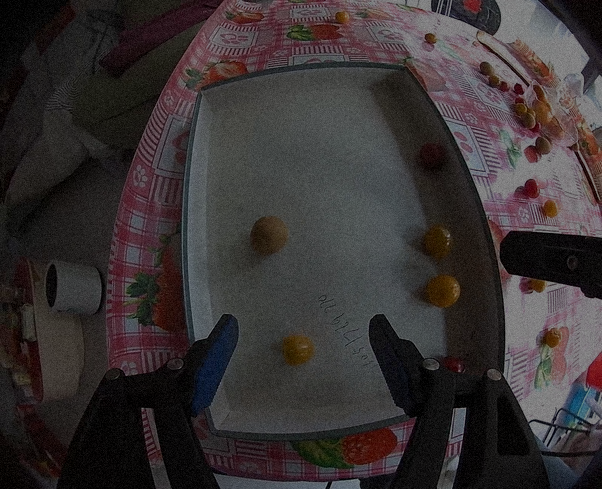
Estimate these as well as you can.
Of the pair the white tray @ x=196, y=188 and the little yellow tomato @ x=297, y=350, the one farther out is the white tray.
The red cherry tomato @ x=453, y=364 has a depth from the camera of 0.13 m.
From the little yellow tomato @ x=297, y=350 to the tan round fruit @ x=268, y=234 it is 0.07 m.
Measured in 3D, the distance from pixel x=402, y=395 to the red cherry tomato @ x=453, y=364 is 0.10 m.
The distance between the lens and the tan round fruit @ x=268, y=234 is 0.14 m.
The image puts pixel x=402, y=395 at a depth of 0.07 m.
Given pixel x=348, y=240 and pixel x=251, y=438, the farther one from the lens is pixel x=348, y=240.
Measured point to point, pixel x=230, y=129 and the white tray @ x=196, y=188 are 0.08 m apart.
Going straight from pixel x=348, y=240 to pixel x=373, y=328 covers 0.07 m.
